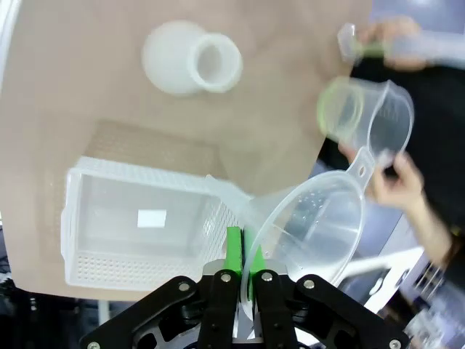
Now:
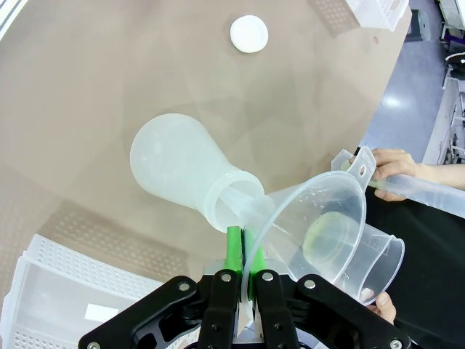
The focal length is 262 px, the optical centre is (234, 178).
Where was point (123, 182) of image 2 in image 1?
[145, 91]
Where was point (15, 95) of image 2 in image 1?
[39, 53]
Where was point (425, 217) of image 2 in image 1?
[441, 84]
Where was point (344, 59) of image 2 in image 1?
out of view
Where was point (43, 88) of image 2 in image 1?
[60, 40]
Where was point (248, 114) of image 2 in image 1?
[242, 10]
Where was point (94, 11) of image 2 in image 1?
out of view
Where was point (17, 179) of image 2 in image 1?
[57, 116]
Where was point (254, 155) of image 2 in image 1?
[258, 45]
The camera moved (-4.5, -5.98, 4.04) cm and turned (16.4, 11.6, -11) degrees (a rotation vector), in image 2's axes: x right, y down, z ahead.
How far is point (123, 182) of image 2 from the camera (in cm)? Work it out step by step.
In image 1: (145, 91)
Lens distortion: too large to triangulate
Estimated depth ≈ 30.4 cm
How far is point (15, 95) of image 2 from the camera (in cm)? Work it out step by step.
In image 1: (39, 53)
Lens distortion: too large to triangulate
Estimated depth ≈ 20.8 cm
